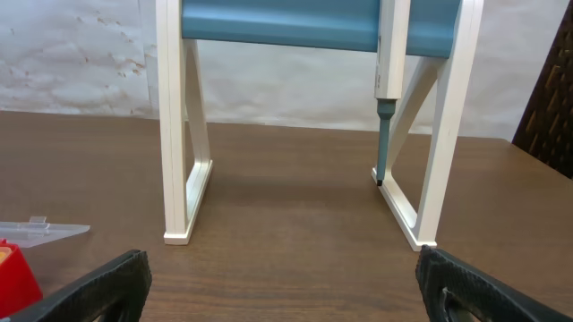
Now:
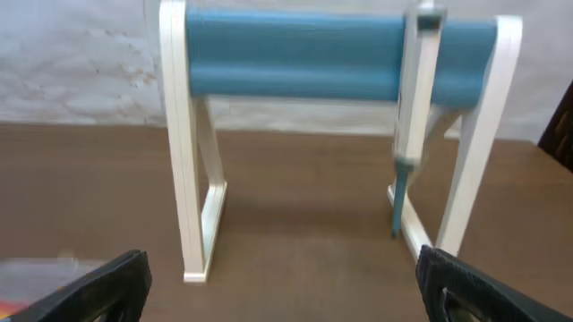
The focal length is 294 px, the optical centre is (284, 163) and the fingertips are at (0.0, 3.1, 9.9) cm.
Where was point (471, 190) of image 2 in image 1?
[448, 147]
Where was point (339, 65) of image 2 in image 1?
[324, 13]
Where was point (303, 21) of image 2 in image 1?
out of view
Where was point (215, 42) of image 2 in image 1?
out of view
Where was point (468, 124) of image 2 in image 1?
[443, 78]
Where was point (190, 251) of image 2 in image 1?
[172, 211]
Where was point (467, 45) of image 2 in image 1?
out of view
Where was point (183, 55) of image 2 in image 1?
out of view
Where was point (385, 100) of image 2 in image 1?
[366, 51]
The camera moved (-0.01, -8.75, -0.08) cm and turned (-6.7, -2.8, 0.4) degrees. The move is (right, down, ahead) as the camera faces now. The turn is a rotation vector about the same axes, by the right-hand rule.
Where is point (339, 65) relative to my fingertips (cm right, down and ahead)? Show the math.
In image 1: (324, 13)
Lens distortion: small
Corrected for the turn = (324, 13) rotated by (6.7, 2.8, -0.4) degrees = (341, -35)
Shift in y = -35 - 65 = -100 px
Pixels from centre = -35 - 163 = -198 px
Depth = (focal length × move down - pixels from centre × move ahead) / shift = (294 × (-8.75) - (-198) × (-0.08)) / (-100) = (-2572.5 - 15.84) / (-100) = -2588.34 / (-100) = 25.9 cm
Right of the camera = (x - centre x) × depth / focal length = (339 - 284) × 25.9 / 294 = 4.8 cm
Down from the camera = (y - centre y) × depth / focal length = (65 - 163) × 25.9 / 294 = -8.6 cm
Offset = (right, down, depth) - fingertips = (4.8, -8.6, 25.9) - (0.0, 3.1, 9.9) = (4.8, -11.7, 16.0) cm
Between the fingers? no
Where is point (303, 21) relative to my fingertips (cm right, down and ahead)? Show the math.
In image 1: out of view, so can't triangulate
Depth by eye ≈ 24.2 cm
Right of the camera = (x - centre x) × depth / focal length = (303 - 284) × 24.2 / 294 = 1.6 cm
Down from the camera = (y - centre y) × depth / focal length = (21 - 163) × 24.2 / 294 = -11.7 cm
Offset = (right, down, depth) - fingertips = (1.6, -11.7, 24.2) - (0.0, 3.1, 9.9) = (1.6, -14.8, 14.3) cm
Between the fingers? no
